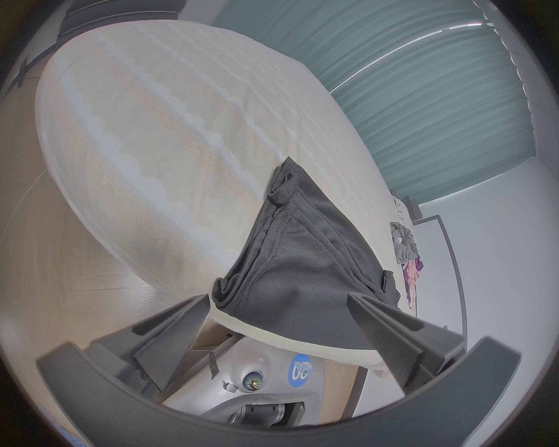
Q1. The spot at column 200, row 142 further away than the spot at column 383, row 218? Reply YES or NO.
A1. NO

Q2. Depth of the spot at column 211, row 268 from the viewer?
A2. 10.6 centimeters

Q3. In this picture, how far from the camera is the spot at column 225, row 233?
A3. 11.9 centimeters

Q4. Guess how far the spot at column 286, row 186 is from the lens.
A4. 16.9 centimeters

